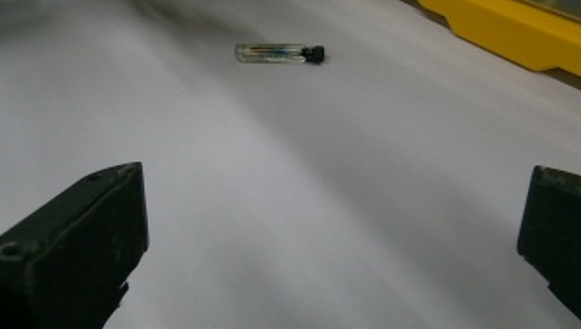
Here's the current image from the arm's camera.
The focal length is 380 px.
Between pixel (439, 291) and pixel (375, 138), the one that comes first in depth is pixel (439, 291).
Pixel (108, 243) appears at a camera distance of 0.076 m.
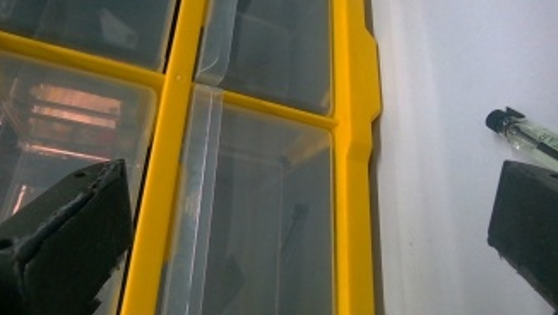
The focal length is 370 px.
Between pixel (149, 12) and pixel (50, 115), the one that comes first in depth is pixel (50, 115).
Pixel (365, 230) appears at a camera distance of 0.189 m.
